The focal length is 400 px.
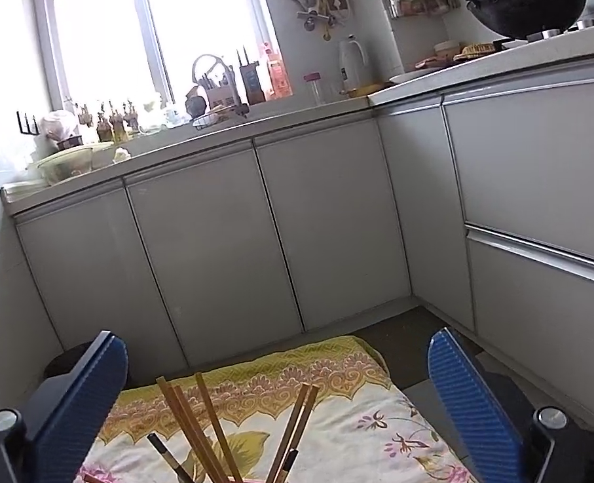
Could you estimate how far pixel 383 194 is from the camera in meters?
1.291

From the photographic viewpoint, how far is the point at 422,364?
111.3 cm

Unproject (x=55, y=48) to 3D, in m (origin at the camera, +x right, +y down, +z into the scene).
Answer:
(-1.157, -0.924, 1.527)

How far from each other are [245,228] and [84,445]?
1.141 metres

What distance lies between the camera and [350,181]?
1.256m

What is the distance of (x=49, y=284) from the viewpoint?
1.102 meters

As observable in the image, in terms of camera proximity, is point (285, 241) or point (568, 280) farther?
point (285, 241)

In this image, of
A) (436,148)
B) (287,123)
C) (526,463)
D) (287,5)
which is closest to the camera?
(526,463)

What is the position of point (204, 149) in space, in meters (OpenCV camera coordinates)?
(-0.269, -0.267, 1.139)

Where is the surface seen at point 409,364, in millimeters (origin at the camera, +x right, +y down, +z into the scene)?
(338, 367, 1141)

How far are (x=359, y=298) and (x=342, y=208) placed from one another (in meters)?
0.316

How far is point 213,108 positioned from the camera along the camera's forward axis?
1.613 meters

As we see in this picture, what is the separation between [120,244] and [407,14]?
4.407 feet

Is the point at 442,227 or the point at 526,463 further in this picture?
the point at 442,227

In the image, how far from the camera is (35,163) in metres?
1.217

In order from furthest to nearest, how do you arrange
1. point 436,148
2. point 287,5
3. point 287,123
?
point 287,5, point 287,123, point 436,148

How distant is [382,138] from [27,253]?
3.919ft

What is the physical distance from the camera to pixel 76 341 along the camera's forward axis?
45.43 inches

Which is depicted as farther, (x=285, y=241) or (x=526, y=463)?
(x=285, y=241)

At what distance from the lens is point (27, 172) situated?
1202 mm

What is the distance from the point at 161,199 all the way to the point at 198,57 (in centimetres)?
86.1

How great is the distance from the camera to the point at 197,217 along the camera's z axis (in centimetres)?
117.2

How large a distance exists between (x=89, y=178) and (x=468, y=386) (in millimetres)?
1198
